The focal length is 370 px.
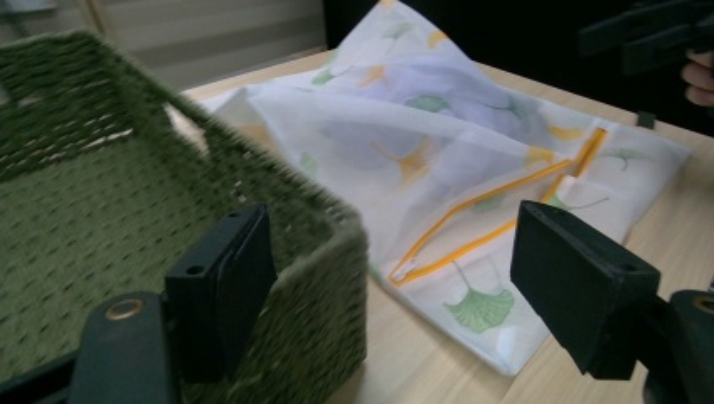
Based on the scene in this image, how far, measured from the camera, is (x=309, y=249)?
19.3cm

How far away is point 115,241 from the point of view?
0.296 metres

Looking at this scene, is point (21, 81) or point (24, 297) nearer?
point (24, 297)

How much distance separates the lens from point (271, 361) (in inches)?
5.90

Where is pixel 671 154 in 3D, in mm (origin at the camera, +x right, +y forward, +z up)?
(343, 396, 53)

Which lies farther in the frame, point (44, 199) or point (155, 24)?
point (155, 24)

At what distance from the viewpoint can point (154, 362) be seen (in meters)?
0.050

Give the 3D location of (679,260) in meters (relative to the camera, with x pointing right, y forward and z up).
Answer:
(0.263, 0.296, -0.047)

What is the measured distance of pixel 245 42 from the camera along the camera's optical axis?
59.54 inches

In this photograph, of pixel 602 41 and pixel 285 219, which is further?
pixel 602 41

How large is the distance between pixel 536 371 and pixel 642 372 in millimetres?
68

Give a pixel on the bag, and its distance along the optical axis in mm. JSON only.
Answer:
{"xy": [438, 143], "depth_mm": 318}

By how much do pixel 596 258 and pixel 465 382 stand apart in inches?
7.15

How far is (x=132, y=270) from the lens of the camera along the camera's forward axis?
275 millimetres

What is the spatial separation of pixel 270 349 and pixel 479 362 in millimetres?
150

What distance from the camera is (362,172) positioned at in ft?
1.084

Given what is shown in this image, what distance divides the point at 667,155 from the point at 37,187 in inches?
25.21

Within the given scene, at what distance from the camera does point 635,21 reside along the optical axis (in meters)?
0.319
